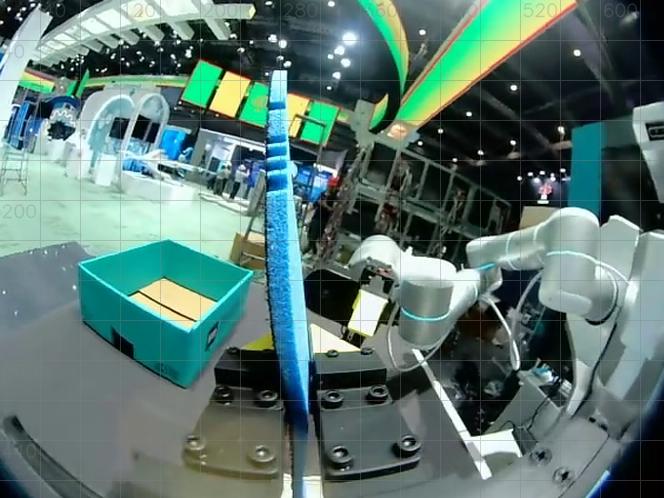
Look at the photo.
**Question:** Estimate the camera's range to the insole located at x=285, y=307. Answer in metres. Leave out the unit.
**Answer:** 0.07

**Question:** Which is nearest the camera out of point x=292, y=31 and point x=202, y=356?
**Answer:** point x=202, y=356

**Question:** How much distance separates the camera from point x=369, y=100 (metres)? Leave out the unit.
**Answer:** 5.92

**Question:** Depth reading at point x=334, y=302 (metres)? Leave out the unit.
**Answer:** 0.31

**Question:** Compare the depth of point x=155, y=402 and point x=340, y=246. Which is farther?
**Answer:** point x=340, y=246

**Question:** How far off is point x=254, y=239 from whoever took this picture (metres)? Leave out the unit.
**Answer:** 2.89

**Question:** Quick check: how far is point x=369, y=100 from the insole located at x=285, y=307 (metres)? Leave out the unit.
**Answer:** 7.23

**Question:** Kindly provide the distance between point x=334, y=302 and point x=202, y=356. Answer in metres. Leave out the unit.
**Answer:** 0.30

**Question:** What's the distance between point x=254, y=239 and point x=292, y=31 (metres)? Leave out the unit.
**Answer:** 4.88

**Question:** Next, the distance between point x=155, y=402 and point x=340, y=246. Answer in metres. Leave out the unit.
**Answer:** 2.20

